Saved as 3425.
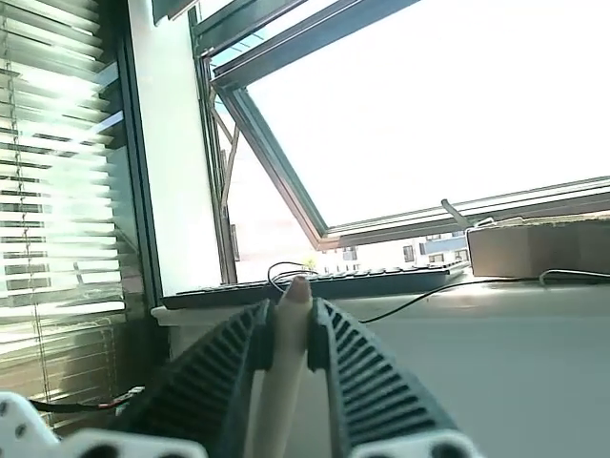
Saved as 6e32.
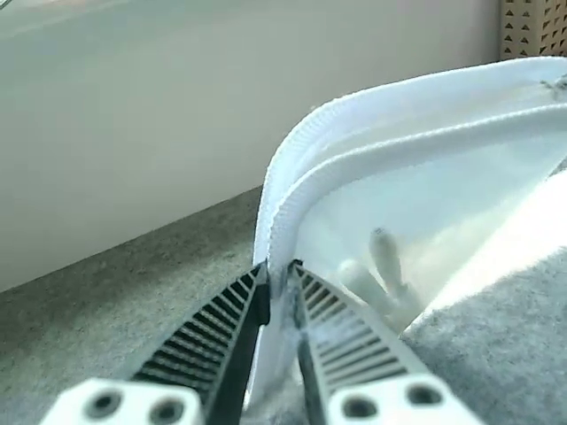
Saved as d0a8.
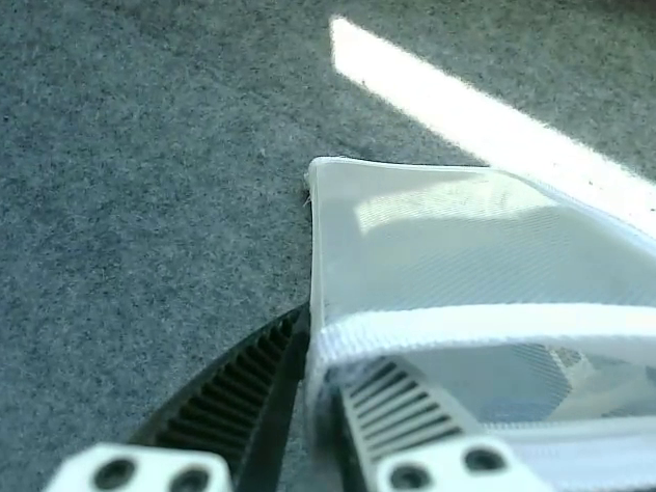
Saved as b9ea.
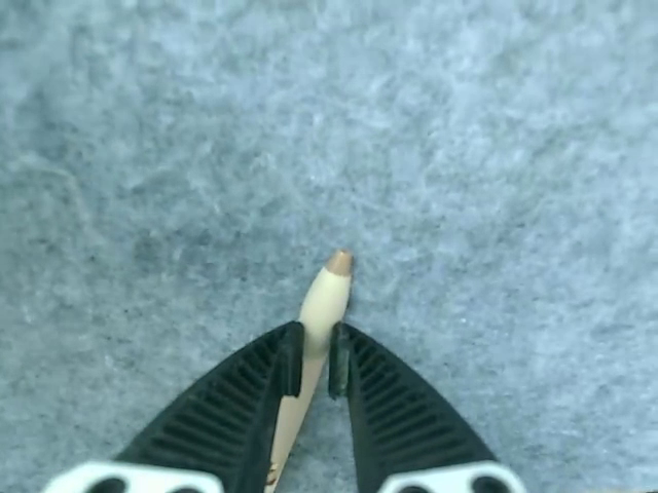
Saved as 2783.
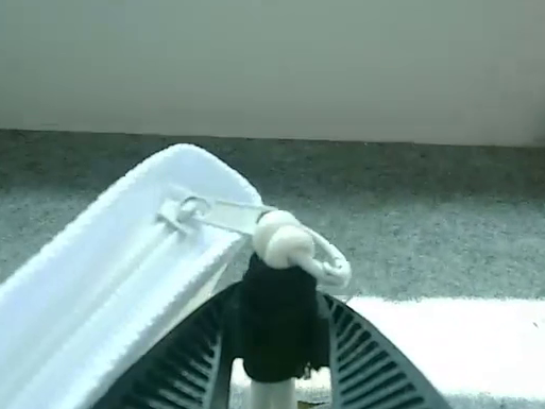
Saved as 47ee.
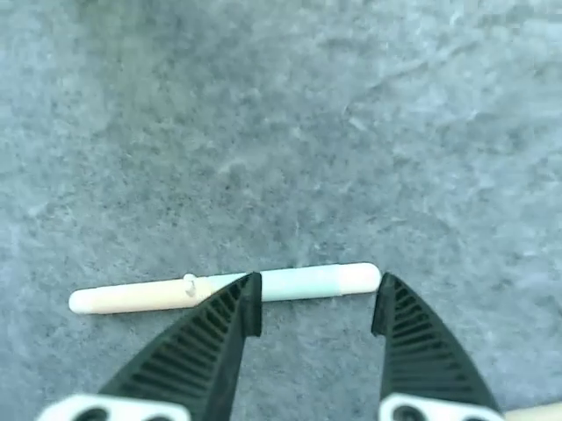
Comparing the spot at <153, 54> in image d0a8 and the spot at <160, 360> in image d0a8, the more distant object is the spot at <153, 54> in image d0a8.
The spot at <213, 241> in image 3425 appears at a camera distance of 928 mm.
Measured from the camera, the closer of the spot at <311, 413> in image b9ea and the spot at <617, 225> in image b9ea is the spot at <617, 225> in image b9ea.
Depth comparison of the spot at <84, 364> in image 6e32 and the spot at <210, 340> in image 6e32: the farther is the spot at <84, 364> in image 6e32.
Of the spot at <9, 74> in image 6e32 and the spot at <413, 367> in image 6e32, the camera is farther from the spot at <9, 74> in image 6e32.
